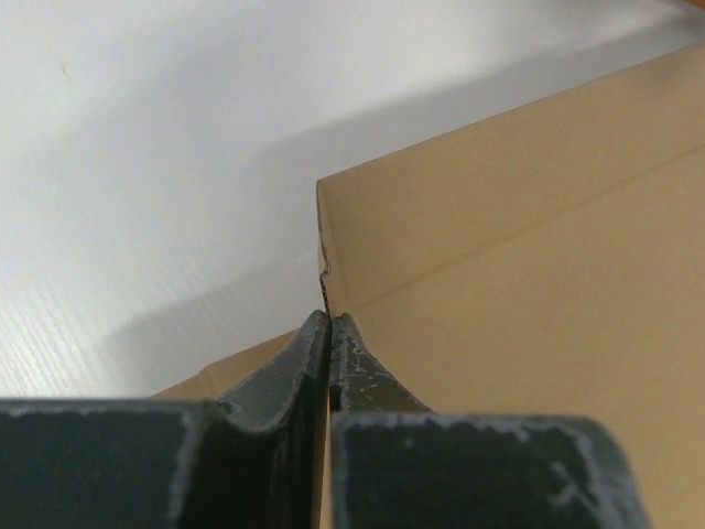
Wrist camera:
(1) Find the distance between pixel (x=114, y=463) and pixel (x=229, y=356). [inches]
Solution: 8.8 in
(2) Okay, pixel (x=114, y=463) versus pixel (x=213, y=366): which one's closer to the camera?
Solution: Pixel (x=114, y=463)
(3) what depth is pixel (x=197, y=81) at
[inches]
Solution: 10.5 in
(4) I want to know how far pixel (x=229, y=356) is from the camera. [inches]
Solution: 9.7 in
